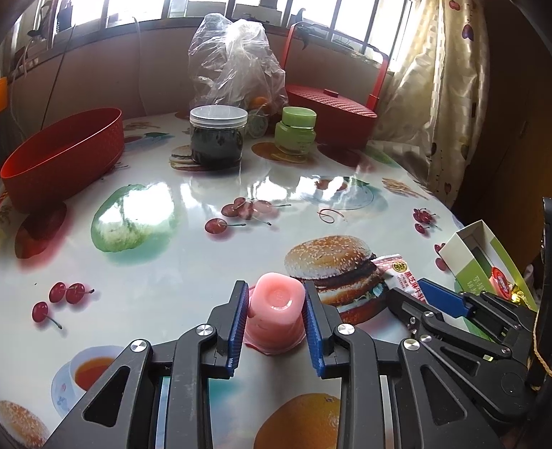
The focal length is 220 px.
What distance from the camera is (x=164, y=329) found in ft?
0.37

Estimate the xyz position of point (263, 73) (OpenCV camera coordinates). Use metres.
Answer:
(-0.019, -0.246, 0.301)

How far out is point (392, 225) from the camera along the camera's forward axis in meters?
0.23

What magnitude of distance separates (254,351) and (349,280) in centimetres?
9.4

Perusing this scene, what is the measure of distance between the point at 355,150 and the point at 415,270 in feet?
0.90

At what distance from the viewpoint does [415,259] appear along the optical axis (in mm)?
201

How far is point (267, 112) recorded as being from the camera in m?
0.33

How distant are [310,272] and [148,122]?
39.3 centimetres

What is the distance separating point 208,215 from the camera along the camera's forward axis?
191 millimetres

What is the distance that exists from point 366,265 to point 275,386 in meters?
0.13

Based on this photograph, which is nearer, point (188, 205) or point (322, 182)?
point (188, 205)

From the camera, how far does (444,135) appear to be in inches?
19.83

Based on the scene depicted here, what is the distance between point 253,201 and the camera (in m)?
0.21

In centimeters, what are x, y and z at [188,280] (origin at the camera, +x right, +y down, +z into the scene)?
(-6.1, 3.8, 14.2)

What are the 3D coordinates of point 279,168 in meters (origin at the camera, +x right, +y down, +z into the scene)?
(0.004, -0.072, 0.275)

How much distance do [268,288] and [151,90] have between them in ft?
1.56

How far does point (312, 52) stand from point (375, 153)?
0.31 metres

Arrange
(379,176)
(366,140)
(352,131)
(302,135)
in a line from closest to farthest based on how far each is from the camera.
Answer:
(302,135) → (379,176) → (352,131) → (366,140)

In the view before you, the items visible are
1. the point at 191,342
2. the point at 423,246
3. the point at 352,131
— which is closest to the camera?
the point at 191,342

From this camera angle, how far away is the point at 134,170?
0.724ft

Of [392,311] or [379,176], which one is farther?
[379,176]

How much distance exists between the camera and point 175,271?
14.4cm

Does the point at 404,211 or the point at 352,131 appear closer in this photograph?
the point at 404,211
